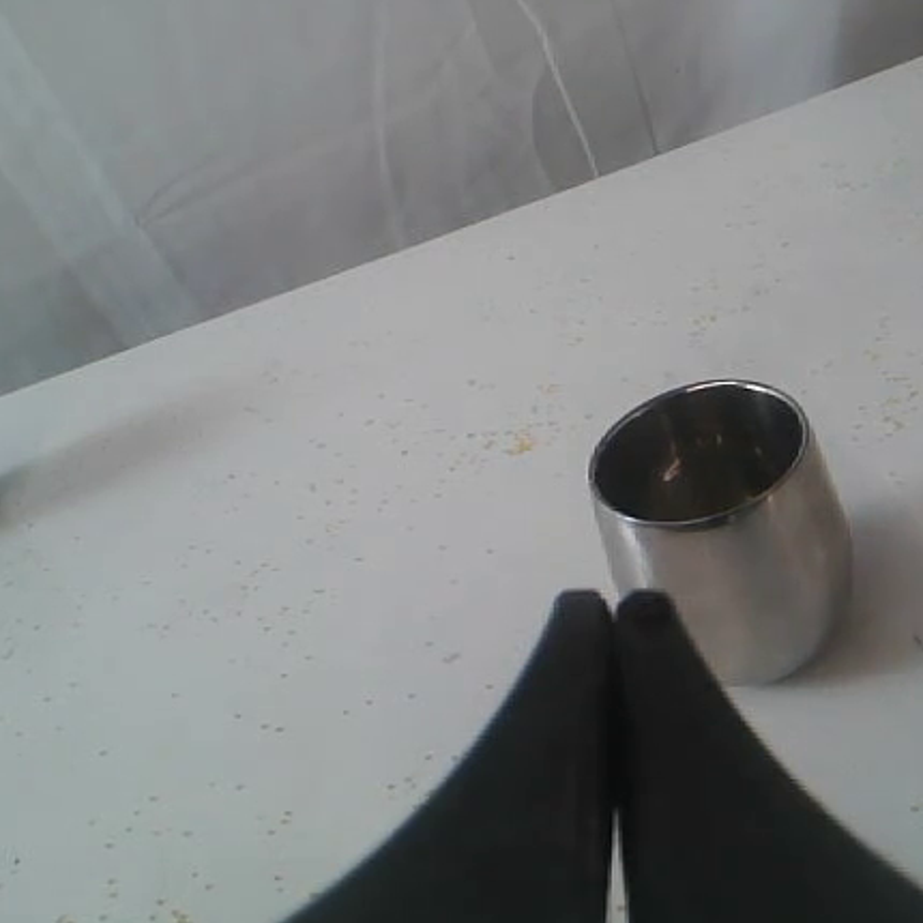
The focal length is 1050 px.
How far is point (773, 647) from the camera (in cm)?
31.1
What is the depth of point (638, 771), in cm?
8.4
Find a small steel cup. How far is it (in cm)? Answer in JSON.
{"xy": [724, 526], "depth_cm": 28.7}
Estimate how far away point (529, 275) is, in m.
0.64
